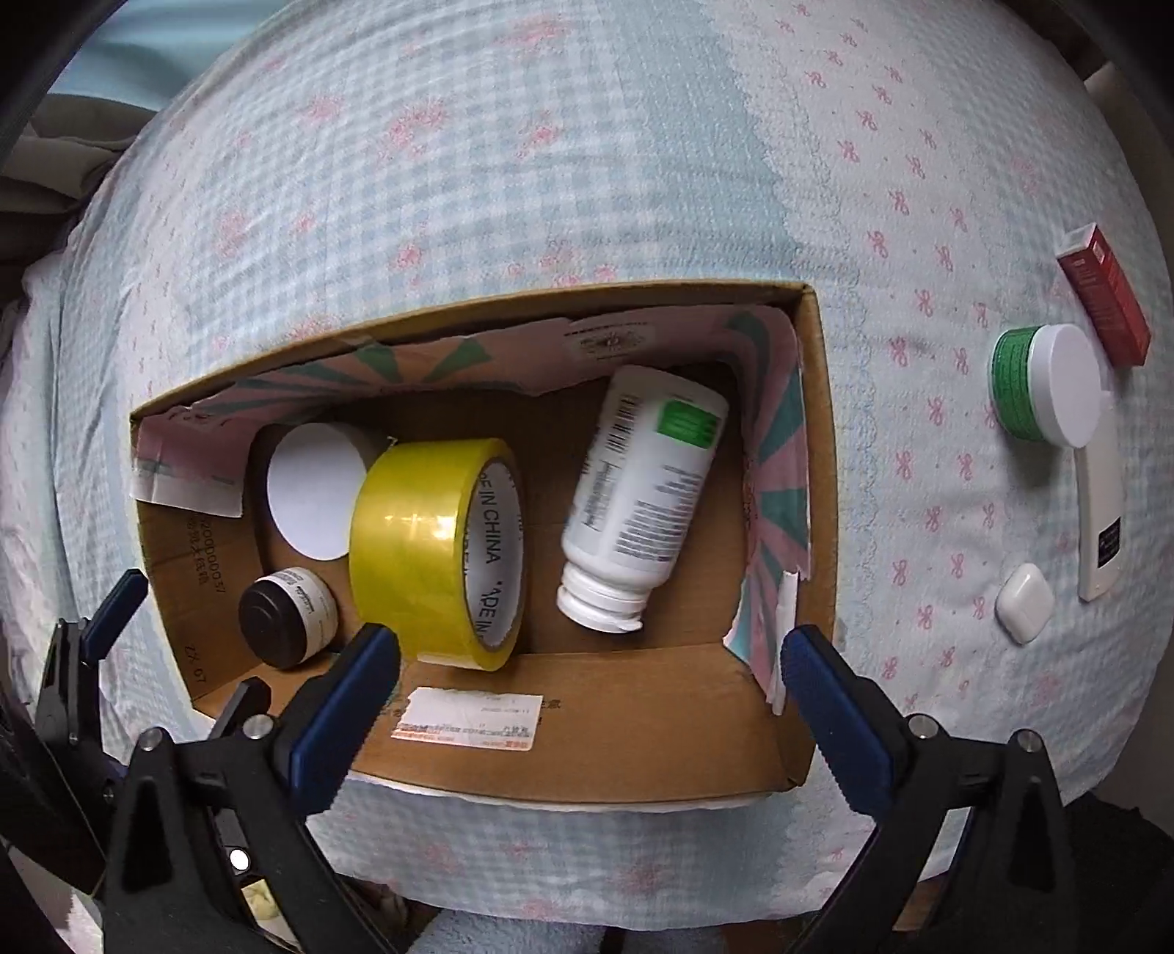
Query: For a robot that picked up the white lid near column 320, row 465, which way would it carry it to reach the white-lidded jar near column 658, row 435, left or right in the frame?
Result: right
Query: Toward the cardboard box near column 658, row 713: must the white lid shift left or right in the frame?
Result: right
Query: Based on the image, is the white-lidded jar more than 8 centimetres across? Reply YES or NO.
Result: NO.
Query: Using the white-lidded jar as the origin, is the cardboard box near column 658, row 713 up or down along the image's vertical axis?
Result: down
